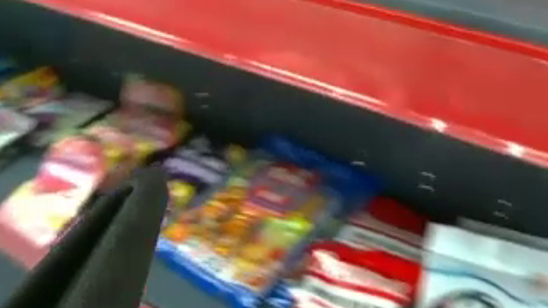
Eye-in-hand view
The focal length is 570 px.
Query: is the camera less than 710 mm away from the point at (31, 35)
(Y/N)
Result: N
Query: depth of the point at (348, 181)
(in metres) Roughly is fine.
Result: The point at (348, 181) sits 0.72 m from the camera.
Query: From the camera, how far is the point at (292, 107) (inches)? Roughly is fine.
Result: The range from the camera to the point at (292, 107) is 30 in.
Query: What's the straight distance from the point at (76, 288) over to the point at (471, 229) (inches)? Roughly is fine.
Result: Between the point at (76, 288) and the point at (471, 229), the distance is 24 in.
